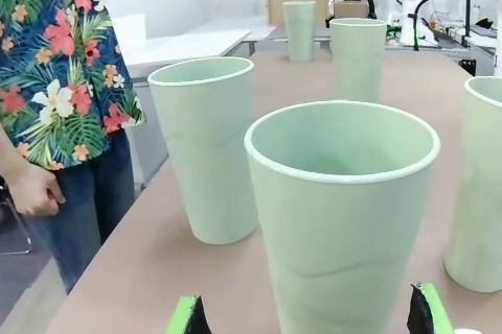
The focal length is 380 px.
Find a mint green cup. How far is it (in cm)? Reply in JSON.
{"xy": [303, 157], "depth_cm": 21.6}
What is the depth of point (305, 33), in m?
0.955
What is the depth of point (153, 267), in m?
0.340
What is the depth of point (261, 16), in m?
3.387
